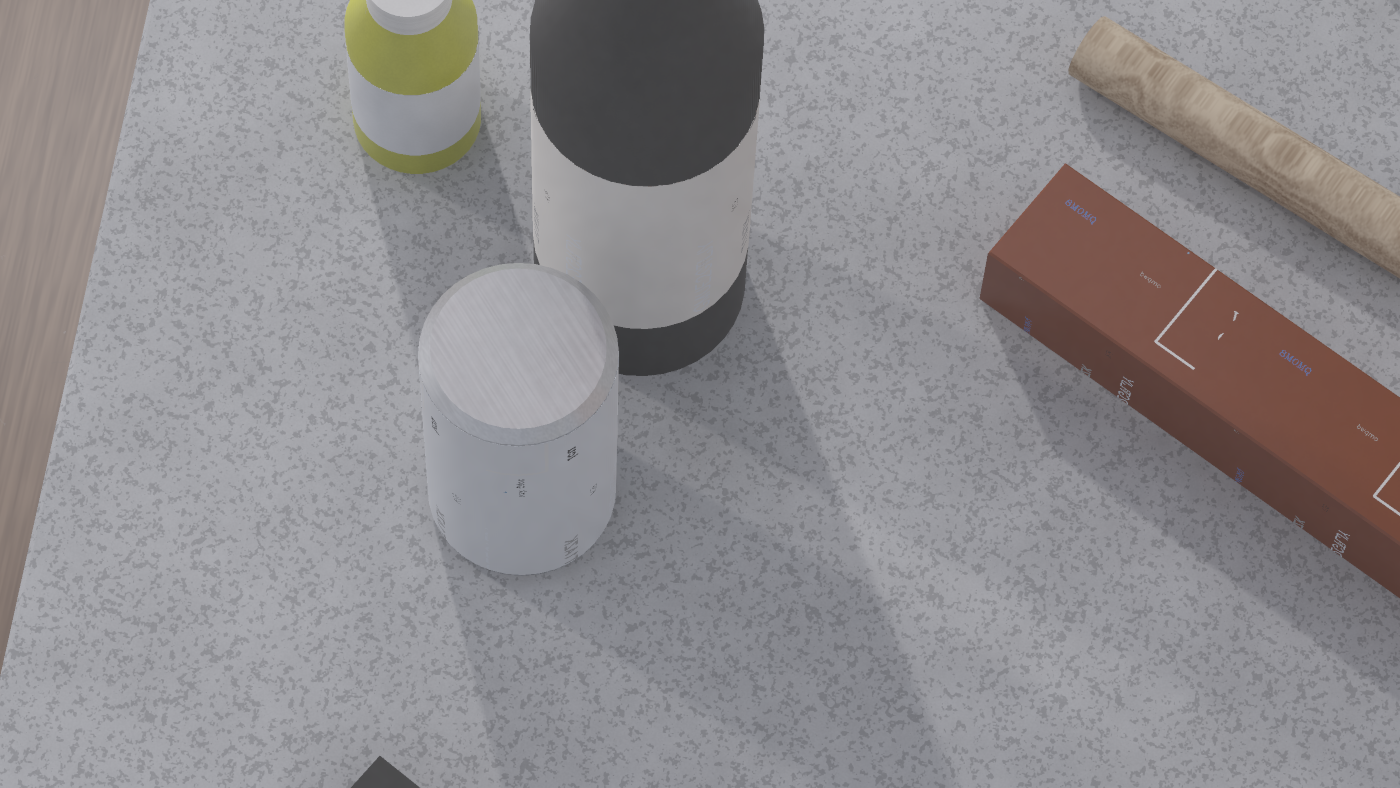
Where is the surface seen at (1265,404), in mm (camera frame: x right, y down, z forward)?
(197, 4, 1619)

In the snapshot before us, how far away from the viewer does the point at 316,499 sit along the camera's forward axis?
1638 millimetres

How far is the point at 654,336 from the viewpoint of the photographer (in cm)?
163.1

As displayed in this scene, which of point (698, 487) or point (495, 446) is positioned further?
point (698, 487)

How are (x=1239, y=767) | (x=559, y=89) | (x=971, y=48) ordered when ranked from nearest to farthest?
(x=559, y=89)
(x=1239, y=767)
(x=971, y=48)

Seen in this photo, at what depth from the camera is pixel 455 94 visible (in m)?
1.648

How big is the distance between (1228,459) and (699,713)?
0.208 meters

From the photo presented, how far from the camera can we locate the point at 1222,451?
163.7 cm

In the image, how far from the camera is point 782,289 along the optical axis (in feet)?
5.500

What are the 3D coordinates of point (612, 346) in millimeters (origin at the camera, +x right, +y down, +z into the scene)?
(-29, -16, 1533)

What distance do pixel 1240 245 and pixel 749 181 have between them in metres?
0.212

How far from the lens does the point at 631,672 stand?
1.615 m

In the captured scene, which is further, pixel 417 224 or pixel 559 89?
pixel 417 224

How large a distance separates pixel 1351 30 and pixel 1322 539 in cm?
20.7

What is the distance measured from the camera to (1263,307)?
1.635 metres

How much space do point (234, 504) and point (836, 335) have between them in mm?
223

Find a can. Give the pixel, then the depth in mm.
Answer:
(520, 417), 1520 mm

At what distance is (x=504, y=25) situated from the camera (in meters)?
1.718
